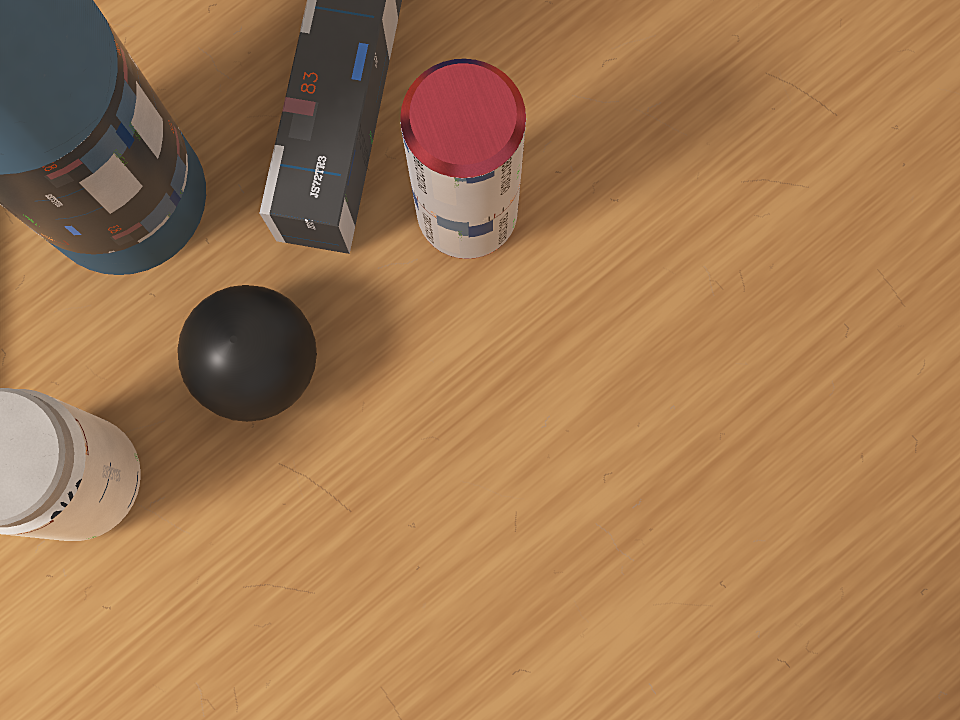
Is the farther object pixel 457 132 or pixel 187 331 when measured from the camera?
pixel 187 331

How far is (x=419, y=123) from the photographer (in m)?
0.493

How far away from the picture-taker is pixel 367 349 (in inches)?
24.09

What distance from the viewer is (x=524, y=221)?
62.5 centimetres

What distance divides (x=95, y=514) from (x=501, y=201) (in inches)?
9.36

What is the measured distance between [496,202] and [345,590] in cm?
20.7

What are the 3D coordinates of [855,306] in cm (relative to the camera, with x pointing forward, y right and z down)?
(61.6, 19.6, -2.8)

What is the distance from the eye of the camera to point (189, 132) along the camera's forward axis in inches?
24.98

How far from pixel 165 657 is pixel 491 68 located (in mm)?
325

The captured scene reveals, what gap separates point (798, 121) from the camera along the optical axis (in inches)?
24.99

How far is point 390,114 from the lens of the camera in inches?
25.04

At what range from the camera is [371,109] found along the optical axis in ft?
2.000

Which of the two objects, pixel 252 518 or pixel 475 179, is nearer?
pixel 475 179

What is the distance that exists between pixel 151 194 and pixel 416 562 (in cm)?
22.0

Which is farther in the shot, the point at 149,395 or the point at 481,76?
the point at 149,395

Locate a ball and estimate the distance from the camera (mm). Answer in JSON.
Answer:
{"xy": [246, 353], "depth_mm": 545}

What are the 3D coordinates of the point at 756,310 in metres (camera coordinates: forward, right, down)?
(0.615, 0.144, -0.026)

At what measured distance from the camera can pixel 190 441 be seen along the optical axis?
23.75 inches
